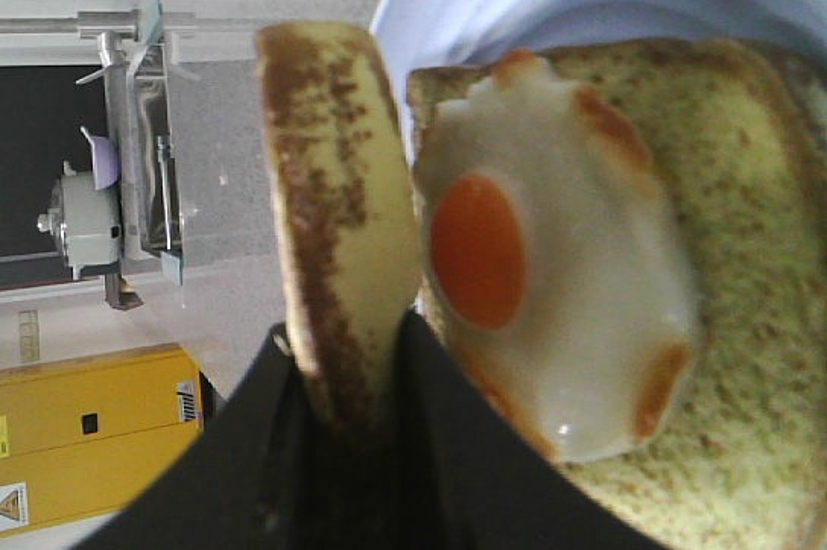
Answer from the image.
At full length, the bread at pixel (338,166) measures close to 6 centimetres.
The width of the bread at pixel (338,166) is 2 centimetres.
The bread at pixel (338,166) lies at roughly 10 centimetres from the camera.
